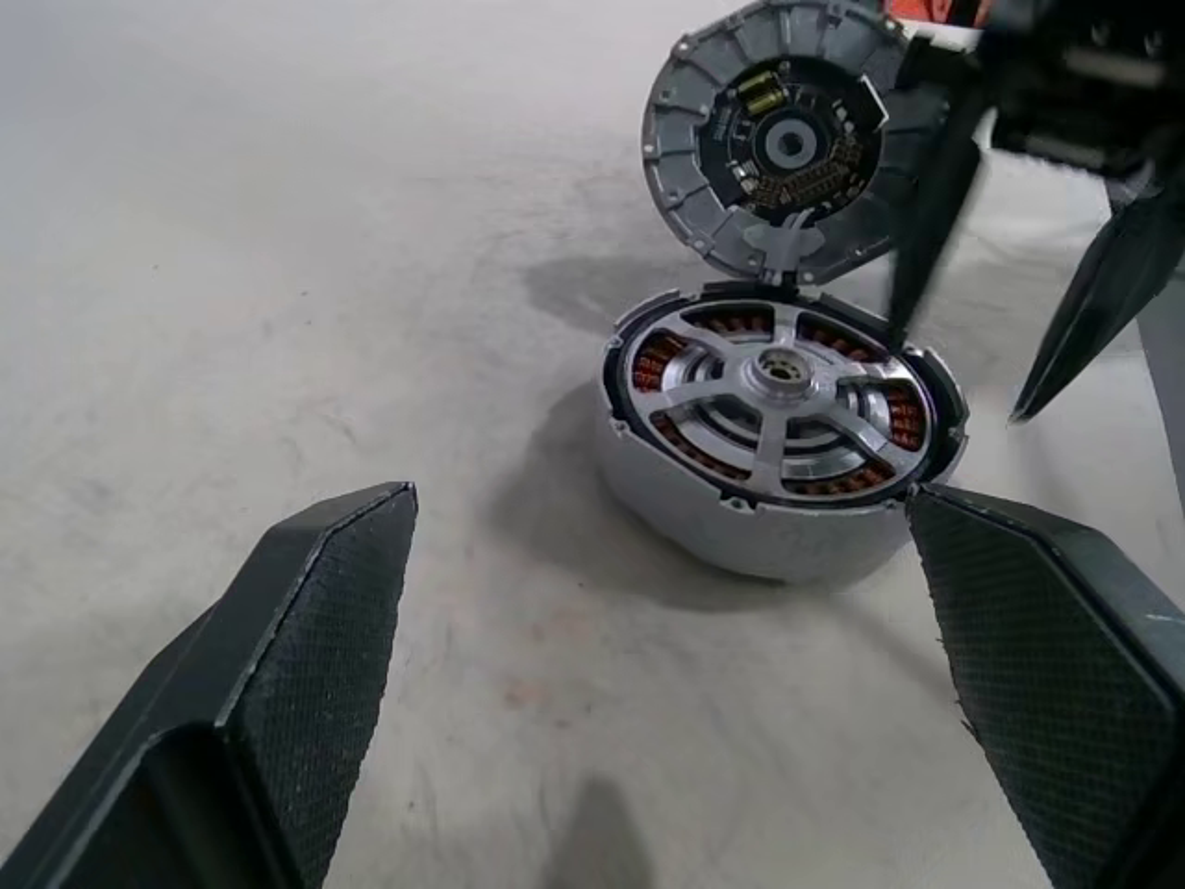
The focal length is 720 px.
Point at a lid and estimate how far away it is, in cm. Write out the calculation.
Pixel: (784, 143)
Opposite edges: (657, 207), (897, 90)
Apparent size = sqrt((897 - 657)^2 + (207 - 90)^2) = 267 px
True size: about 6.8 cm
Depth = focal length * true size / apparent size = 720 * 6.8 / 267 = 18.3 cm
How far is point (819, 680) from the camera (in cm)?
15.7
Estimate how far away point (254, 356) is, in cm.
22.2
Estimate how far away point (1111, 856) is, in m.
0.062
